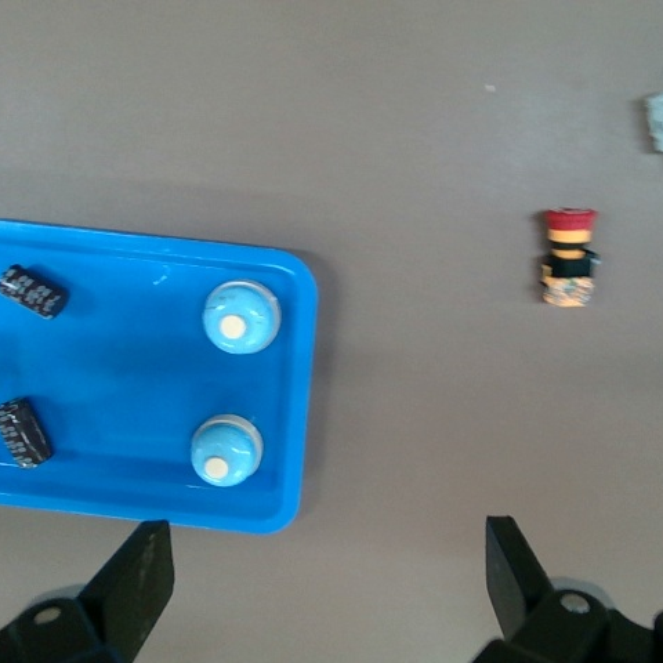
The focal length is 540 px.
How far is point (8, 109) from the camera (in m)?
0.433
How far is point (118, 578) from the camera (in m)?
0.117
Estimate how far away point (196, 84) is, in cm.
42.4
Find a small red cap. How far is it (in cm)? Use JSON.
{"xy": [561, 217], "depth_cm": 41.7}
